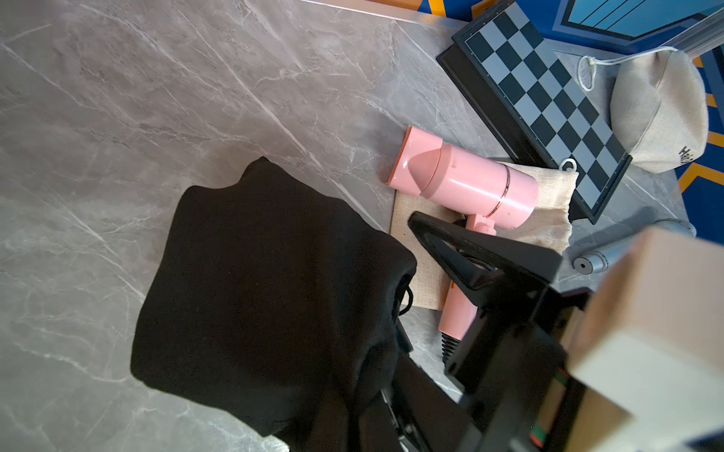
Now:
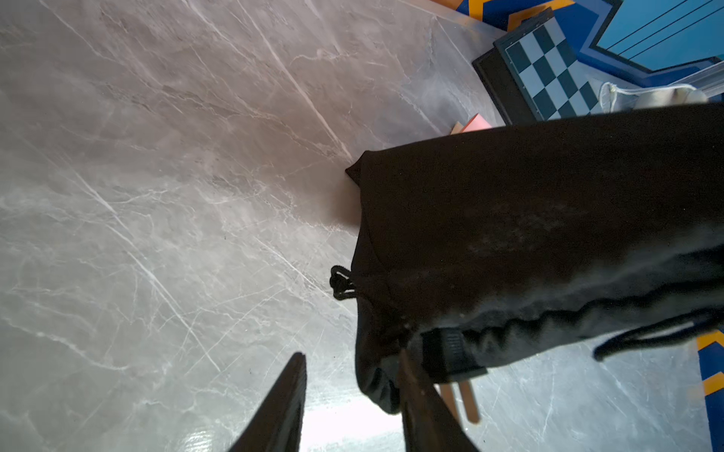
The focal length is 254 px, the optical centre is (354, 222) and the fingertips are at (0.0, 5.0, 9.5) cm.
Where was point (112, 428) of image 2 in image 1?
[115, 435]
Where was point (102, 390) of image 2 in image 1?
[104, 402]
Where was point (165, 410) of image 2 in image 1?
[162, 415]
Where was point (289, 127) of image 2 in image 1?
[259, 145]
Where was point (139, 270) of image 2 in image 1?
[130, 291]
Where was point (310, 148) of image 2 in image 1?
[279, 162]
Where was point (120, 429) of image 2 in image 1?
[122, 436]
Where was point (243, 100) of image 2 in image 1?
[213, 126]
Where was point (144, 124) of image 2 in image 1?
[125, 160]
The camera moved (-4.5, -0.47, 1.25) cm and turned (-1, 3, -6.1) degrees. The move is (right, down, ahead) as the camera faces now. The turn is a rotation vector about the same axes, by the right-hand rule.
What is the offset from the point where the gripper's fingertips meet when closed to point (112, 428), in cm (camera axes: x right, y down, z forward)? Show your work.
Match in image 1: (115, 435)
Lens distortion: small
Corrected for the turn = (115, 435) rotated by (1, -3, 6.1) degrees = (70, 411)
Shift in x = 70 − 112 = -42 px
Pixels from centre = 70 − 354 = -284 px
Depth = (focal length × move right − pixels from centre × move ahead) ÷ shift = (254 × (-4.5) − (-284) × 1.25) ÷ (-42) = (-1143 − (-355)) ÷ (-42) = -788 ÷ (-42) = 18.8 cm
Right of the camera ≈ -17.9 cm
Down from the camera ≈ 14.4 cm
Offset = (right, down, depth) − fingertips = (-17.9, 14.4, 18.8) − (0.0, 5.0, 9.5) = (-17.9, 9.4, 9.3) cm
Would the fingertips close on that exact spot? no
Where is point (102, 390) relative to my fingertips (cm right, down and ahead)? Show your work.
Match in image 1: (104, 402)
Lens distortion: small
Corrected for the turn = (104, 402) rotated by (1, -3, 6.1) degrees = (61, 376)
Shift in x = 61 − 102 = -41 px
Pixels from centre = 61 − 354 = -293 px
Depth = (focal length × move right − pixels from centre × move ahead) ÷ shift = (254 × (-4.5) − (-293) × 1.25) ÷ (-41) = (-1143 − (-366.25)) ÷ (-41) = -776.75 ÷ (-41) = 18.9 cm
Right of the camera ≈ -18.8 cm
Down from the camera ≈ 11.8 cm
Offset = (right, down, depth) − fingertips = (-18.8, 11.8, 18.9) − (0.0, 5.0, 9.5) = (-18.8, 6.8, 9.4) cm
Would the fingertips close on that exact spot? no
